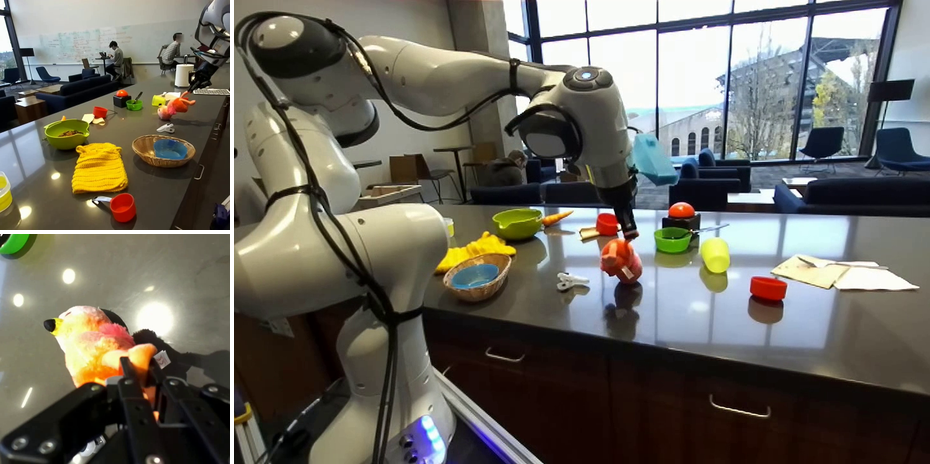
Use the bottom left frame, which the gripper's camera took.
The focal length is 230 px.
Compared to the spot at pixel (115, 436), how much farther from the lens is the spot at pixel (40, 379)? -> about 33.8 cm
Compared to the spot at pixel (205, 442), how much farther from the lens is the spot at pixel (110, 299)? -> about 28.1 cm
Compared to the spot at pixel (145, 377), how much farther from the lens is the spot at pixel (159, 349)? -> about 17.7 cm
How long would a straight line from the spot at pixel (159, 349) to the spot at pixel (171, 447) be? -> about 25.7 cm
Depth of the spot at pixel (171, 447) from the viewer? -> about 8.6 cm
what's the real distance the spot at pixel (110, 299) to the spot at pixel (205, 442) -> about 30.3 cm
Find the distance between the spot at pixel (145, 377) and the spot at pixel (115, 436). -> about 7.2 cm
